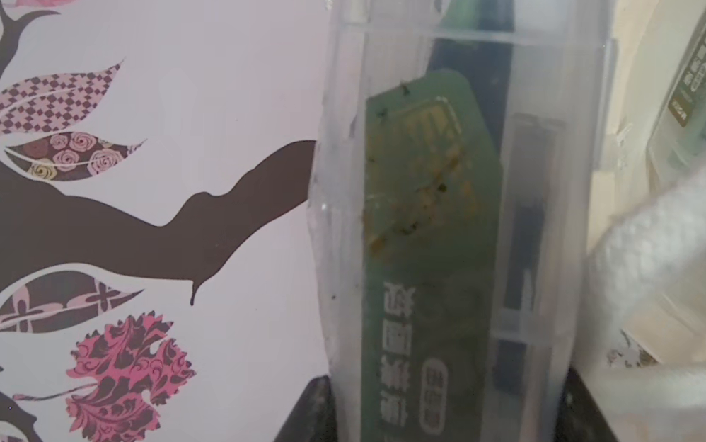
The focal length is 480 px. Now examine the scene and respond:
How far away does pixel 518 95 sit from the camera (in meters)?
0.066

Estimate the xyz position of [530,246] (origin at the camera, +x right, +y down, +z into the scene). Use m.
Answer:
(0.028, 0.004, 0.071)

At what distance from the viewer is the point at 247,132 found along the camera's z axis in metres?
0.438

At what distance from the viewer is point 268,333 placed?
455 millimetres

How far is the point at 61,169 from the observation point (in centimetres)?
38.2

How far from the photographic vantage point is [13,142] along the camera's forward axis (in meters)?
0.368

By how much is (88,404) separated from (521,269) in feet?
1.319

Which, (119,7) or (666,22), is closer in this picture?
(666,22)

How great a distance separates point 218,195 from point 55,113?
0.126m

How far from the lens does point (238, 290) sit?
442mm

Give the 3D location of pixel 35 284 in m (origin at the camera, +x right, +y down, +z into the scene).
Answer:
(-0.212, 0.035, 0.380)

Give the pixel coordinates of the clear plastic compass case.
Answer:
(457, 183)

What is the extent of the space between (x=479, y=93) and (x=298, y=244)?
404mm

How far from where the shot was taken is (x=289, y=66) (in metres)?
0.450

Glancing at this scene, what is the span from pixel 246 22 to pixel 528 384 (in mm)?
423

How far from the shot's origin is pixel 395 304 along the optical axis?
0.081 m

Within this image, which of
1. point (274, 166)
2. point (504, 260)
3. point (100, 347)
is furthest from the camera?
point (274, 166)

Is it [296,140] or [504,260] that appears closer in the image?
[504,260]
